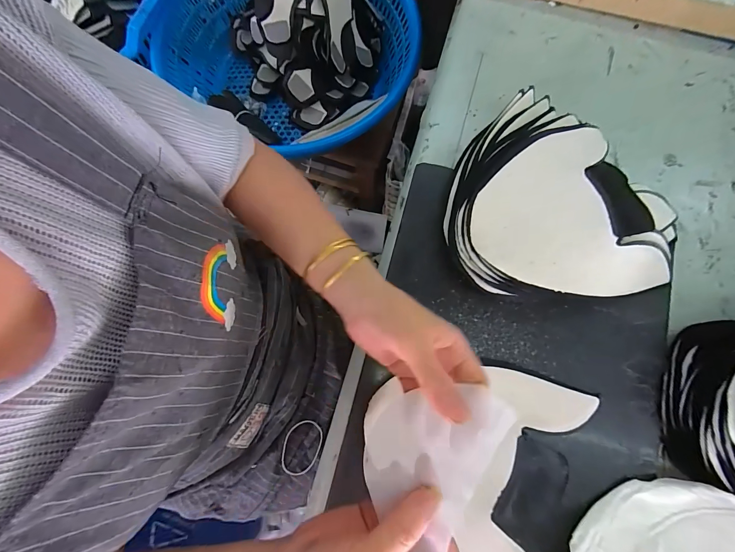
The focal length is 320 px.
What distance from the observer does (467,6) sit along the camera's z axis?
1.543ft

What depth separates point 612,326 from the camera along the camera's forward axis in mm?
337

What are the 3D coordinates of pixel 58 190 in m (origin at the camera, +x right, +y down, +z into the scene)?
(-0.146, -0.041, 0.152)

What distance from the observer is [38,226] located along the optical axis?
14.5 cm

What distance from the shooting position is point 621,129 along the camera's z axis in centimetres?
43.0

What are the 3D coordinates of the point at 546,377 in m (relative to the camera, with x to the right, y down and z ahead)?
(0.182, 0.102, 0.325)

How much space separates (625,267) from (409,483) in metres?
0.295

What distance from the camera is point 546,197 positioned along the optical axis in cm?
33.0

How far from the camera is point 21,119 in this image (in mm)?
135

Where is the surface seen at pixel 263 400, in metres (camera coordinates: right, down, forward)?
(-0.119, 0.142, 0.367)

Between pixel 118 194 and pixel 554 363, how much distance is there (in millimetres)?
385

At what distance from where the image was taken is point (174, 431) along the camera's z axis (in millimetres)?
210

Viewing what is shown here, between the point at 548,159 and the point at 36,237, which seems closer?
the point at 36,237

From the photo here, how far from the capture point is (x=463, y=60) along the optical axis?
1.472 ft

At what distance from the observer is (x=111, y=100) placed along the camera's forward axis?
16.8 cm

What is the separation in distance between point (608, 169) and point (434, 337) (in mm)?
303

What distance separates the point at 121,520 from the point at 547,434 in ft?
1.137

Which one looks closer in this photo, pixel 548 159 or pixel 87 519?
pixel 87 519

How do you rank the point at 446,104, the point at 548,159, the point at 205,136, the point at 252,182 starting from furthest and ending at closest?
1. the point at 446,104
2. the point at 548,159
3. the point at 252,182
4. the point at 205,136

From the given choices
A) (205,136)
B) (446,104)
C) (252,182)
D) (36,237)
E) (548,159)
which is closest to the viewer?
(36,237)

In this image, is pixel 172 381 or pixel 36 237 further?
pixel 172 381

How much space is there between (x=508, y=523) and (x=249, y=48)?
97.1cm

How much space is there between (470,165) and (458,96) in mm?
143
